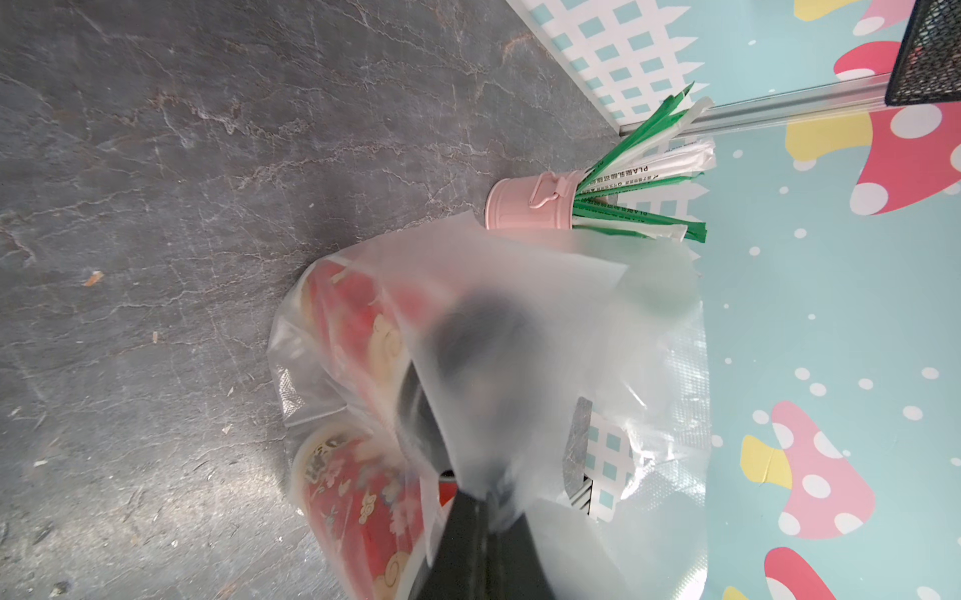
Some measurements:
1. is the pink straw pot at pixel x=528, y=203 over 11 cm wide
no
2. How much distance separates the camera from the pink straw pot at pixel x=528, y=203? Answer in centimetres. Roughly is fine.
36 cm
